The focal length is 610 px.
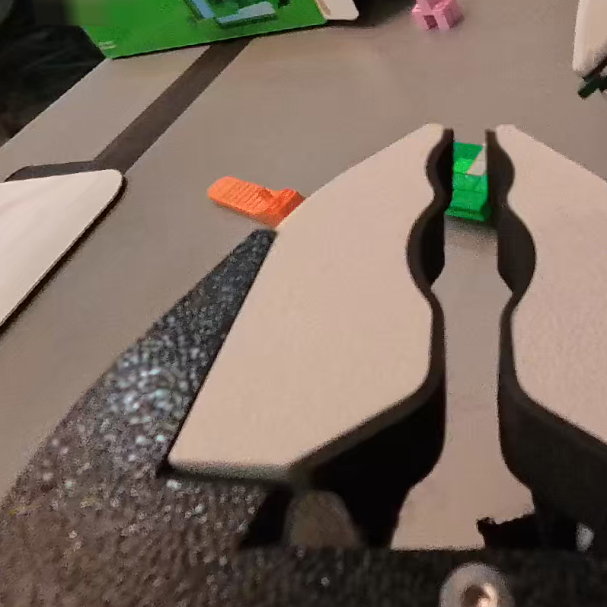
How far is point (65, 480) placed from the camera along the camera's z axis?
0.075m

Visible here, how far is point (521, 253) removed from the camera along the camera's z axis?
0.091m

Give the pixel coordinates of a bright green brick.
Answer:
[471,185]

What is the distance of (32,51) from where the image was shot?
3.076 meters

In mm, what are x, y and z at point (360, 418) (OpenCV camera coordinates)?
(7, 12, 73)

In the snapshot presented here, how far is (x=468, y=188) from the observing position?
218 millimetres

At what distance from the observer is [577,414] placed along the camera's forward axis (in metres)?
0.067

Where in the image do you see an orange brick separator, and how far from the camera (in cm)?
(253, 196), 30.6 cm

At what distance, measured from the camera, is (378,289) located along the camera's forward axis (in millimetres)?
87

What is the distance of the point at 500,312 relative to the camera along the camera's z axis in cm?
19.8

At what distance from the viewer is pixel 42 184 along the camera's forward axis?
0.450 metres
